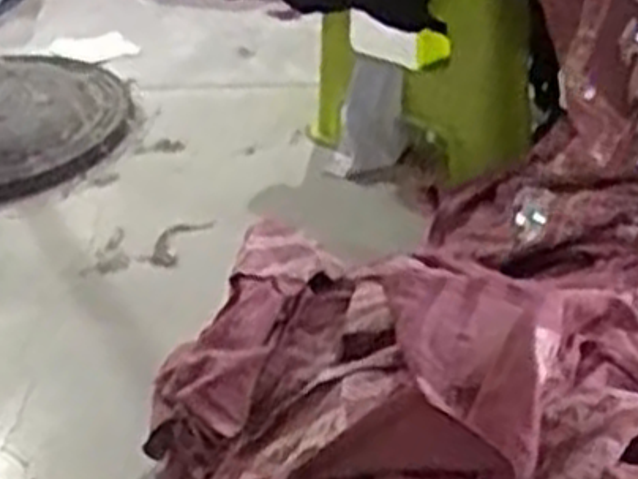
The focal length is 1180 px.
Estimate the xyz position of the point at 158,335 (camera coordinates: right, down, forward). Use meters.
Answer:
(-0.164, 0.099, 1.213)

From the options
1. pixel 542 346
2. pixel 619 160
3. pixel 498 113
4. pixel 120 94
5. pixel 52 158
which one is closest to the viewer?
pixel 542 346

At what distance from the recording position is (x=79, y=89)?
5.333 ft

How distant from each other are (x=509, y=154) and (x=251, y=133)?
379 mm

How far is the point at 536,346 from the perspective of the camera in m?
0.696

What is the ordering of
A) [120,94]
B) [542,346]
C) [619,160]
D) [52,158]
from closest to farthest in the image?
[542,346], [619,160], [52,158], [120,94]

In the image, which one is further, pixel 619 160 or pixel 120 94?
pixel 120 94

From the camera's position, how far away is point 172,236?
53.06 inches

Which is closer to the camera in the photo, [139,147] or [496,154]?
[496,154]

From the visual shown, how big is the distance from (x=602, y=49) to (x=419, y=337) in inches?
19.40

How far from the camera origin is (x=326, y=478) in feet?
2.306

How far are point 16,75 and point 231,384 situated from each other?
885 millimetres

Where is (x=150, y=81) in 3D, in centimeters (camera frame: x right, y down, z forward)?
(-23.9, -22.5, 168.6)

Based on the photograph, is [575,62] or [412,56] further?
[412,56]

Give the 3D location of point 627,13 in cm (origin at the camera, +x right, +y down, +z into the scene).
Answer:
(29.7, -21.7, 112.6)

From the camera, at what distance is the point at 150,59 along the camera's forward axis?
1753 mm

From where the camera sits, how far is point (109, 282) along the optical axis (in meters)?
1.282

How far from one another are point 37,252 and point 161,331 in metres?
0.212

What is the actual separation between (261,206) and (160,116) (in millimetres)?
248

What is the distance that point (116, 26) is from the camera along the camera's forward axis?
187.1 centimetres

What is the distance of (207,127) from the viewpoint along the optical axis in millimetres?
1555

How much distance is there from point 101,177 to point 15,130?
0.424 feet

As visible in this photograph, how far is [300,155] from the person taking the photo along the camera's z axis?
1491mm
